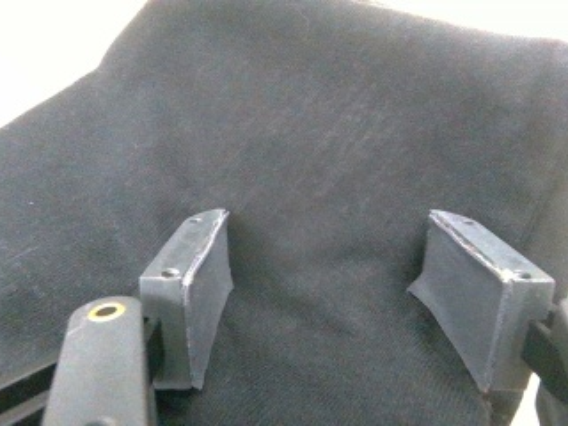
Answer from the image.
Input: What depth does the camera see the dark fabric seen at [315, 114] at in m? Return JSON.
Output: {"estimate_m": 0.134}
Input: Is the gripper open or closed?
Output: It is open.
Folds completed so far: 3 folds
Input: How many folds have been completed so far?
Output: So far, 3 folds have been completed.
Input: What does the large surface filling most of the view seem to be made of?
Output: It seems to be made of woven cloth.
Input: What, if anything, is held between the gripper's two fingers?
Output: Nothing is held between them.
